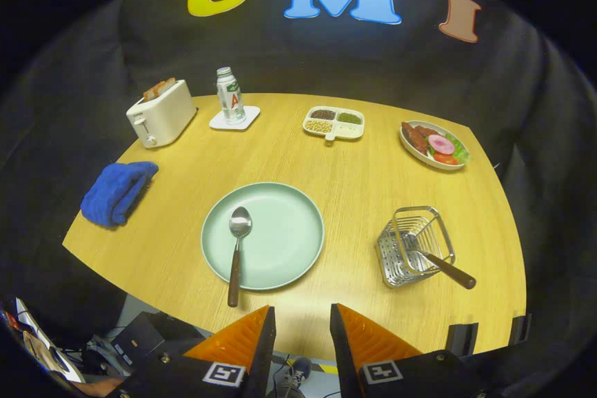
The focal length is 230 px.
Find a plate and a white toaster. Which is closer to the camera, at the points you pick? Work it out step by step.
Plate: pixel (282, 243), depth ≈ 36.5 cm
White toaster: pixel (160, 116), depth ≈ 46.0 cm
Comparison: 36.5 < 46.0
Closer: plate
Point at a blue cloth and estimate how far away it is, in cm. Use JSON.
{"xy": [123, 178], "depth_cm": 38.0}
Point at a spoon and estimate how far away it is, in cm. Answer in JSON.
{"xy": [240, 220], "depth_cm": 37.6}
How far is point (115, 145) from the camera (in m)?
0.775
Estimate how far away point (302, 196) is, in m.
0.391
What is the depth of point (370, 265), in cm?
33.9
